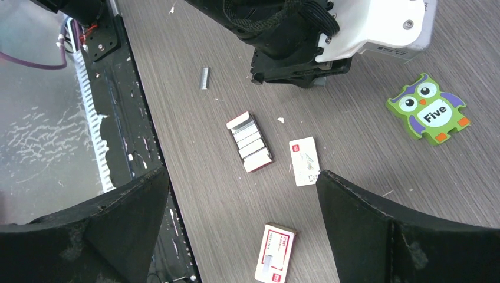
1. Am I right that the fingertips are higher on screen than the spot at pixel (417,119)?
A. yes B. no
B
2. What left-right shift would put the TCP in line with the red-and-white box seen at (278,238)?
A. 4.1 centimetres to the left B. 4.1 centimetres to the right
B
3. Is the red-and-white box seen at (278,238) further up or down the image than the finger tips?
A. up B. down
B
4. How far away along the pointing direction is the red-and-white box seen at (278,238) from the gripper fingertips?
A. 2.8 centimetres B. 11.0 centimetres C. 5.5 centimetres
A
